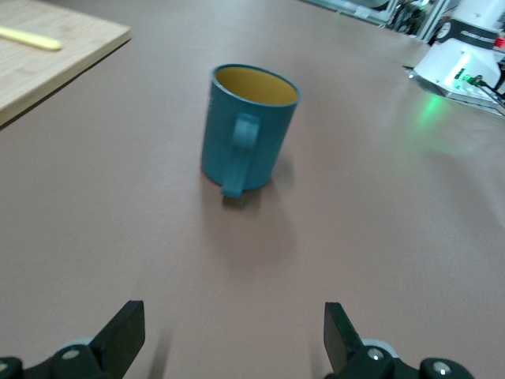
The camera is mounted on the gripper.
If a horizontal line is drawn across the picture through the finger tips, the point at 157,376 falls below it.
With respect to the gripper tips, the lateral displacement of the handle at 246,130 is 0.4 centimeters to the right.
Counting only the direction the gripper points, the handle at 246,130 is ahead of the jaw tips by 7.8 centimeters.
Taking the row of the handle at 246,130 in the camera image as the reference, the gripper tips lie below it.
